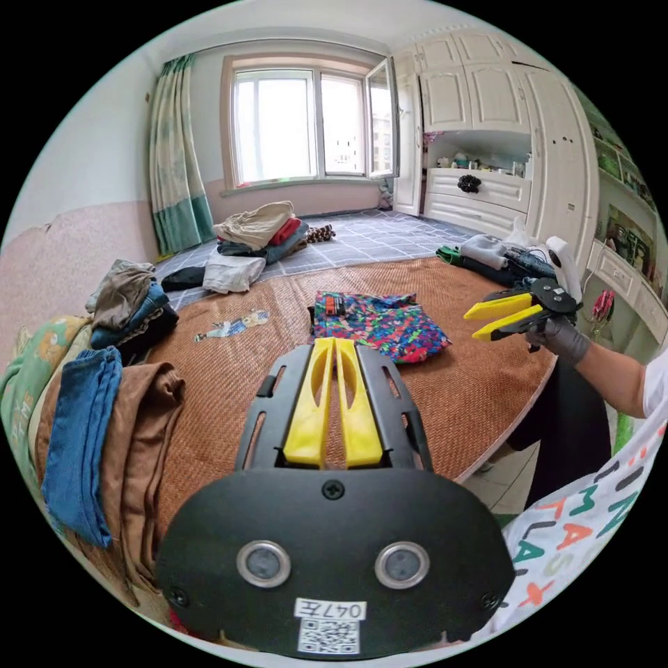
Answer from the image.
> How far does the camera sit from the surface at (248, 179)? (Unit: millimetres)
Its depth is about 2299 mm.
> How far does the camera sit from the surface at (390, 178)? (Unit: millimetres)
Its depth is about 2648 mm.
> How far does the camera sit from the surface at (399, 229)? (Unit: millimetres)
Its depth is about 1974 mm.
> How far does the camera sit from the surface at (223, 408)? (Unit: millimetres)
Its depth is about 371 mm.
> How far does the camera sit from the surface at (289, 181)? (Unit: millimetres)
Its depth is about 2351 mm.
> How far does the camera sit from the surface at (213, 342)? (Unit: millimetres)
Its depth is about 556 mm.
